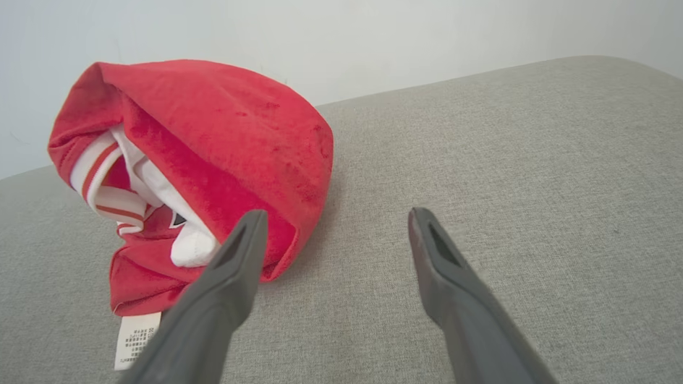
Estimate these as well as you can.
> Could you estimate how far the surface at (639,261) is from the camera?
186 mm
> Which of these two is further from the camera: the surface at (473,294), the surface at (311,122)?
the surface at (311,122)
> Need to know the nearer one: the surface at (255,20) or the surface at (114,322).
the surface at (114,322)
> What's the distance from my viewpoint to the surface at (372,151)?
329 mm
